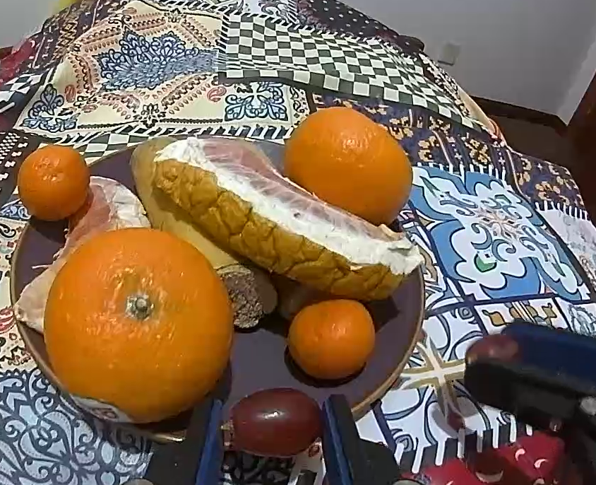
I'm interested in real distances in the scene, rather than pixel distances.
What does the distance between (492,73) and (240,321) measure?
77.41 inches

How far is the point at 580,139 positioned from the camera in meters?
1.781

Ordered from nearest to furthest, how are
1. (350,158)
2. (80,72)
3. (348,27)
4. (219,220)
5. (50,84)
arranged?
(219,220)
(350,158)
(50,84)
(80,72)
(348,27)

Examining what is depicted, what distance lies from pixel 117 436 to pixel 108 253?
0.067 metres

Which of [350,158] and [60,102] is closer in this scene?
[350,158]

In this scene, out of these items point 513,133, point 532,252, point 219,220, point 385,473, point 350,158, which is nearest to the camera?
point 385,473

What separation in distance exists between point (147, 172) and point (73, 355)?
113 mm

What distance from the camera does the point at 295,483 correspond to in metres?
0.134

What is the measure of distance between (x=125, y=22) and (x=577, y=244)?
466mm

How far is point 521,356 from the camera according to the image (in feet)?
0.483

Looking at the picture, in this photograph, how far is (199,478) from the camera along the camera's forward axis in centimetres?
7.6

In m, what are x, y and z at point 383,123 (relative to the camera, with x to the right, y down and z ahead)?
(0.071, -0.100, 0.349)

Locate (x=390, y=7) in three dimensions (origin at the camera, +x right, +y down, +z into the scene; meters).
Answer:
(0.340, -0.865, 1.401)

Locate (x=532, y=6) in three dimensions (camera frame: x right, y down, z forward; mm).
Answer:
(997, -1039, 1458)

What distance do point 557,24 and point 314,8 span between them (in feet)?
5.549

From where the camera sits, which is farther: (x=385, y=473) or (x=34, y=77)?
(x=34, y=77)

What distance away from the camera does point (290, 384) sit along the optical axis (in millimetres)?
160

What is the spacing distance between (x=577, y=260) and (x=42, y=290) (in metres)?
0.336

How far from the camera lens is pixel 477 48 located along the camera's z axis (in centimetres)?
160.6

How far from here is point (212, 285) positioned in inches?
5.12

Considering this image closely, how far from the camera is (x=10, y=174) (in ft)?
0.775

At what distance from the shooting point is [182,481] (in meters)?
0.073

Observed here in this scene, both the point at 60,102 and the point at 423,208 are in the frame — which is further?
the point at 60,102
